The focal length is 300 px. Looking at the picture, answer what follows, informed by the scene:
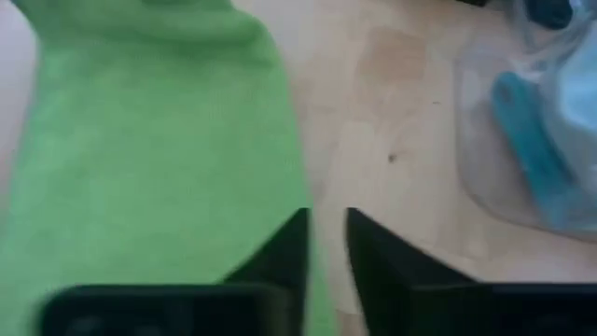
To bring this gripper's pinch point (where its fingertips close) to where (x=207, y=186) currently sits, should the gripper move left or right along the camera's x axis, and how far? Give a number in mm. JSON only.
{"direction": "left", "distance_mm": 59}

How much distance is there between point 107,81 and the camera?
180mm

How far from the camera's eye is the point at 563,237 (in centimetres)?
16.0

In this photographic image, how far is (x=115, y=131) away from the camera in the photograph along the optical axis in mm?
168

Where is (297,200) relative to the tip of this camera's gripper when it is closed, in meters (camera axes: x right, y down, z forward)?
(-0.012, -0.004, 0.048)

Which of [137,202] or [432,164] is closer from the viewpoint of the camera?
[137,202]

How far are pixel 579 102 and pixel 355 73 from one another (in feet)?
0.39

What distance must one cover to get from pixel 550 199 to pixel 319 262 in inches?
5.26

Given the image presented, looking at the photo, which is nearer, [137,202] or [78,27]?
[137,202]

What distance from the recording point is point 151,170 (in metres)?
0.16

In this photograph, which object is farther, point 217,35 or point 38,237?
point 217,35

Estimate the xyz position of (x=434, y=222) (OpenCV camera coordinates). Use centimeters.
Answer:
(7.0, 2.7, 15.8)

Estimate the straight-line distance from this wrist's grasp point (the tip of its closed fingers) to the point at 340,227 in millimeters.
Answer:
46

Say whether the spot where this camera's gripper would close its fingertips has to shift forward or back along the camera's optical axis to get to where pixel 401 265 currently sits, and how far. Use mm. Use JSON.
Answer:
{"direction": "back", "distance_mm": 45}

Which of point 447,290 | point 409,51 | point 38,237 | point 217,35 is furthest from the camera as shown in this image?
point 409,51

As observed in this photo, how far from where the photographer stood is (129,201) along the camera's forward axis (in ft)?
0.49

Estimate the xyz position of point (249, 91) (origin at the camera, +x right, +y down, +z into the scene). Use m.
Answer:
(-0.032, -0.049, 0.188)

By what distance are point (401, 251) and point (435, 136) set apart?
13.4 cm

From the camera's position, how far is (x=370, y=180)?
0.17 metres

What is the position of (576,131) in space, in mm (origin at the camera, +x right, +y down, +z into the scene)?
(133, -19, 144)

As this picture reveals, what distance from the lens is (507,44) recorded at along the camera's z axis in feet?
0.77

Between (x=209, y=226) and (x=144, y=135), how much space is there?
2.63 inches

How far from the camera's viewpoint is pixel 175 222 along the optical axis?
148 millimetres

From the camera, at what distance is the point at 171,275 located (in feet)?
0.44

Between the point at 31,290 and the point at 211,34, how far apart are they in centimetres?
16.6

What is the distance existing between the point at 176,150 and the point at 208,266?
67 mm

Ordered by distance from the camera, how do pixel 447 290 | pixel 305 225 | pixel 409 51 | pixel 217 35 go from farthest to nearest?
pixel 409 51 > pixel 217 35 > pixel 305 225 > pixel 447 290
